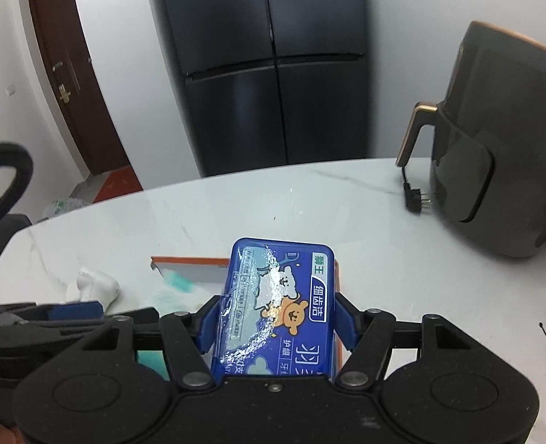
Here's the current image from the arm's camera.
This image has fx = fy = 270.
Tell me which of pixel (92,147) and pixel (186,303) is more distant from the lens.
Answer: Pixel (92,147)
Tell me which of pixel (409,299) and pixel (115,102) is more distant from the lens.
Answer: Pixel (115,102)
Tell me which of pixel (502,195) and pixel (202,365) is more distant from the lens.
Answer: Pixel (502,195)
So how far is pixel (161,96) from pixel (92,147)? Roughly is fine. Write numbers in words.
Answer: One hundred forty-nine centimetres
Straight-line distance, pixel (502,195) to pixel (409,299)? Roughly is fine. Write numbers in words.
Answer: Seventeen centimetres
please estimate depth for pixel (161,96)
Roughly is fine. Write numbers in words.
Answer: One hundred two centimetres
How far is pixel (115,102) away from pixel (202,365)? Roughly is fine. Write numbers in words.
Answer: One hundred thirty-one centimetres
